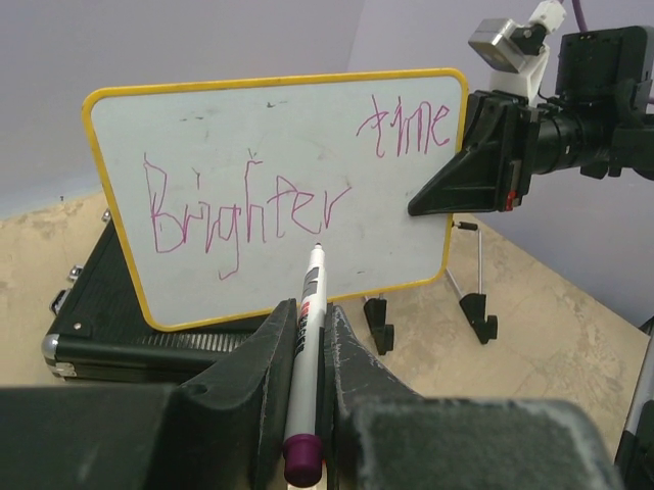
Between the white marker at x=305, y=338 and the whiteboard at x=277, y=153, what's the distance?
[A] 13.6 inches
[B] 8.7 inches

[B]

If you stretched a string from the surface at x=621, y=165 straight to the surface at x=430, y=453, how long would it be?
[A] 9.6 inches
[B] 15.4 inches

[B]

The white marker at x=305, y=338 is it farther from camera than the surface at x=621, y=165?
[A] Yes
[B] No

[B]

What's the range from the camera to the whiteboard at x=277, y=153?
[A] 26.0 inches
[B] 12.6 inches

[B]

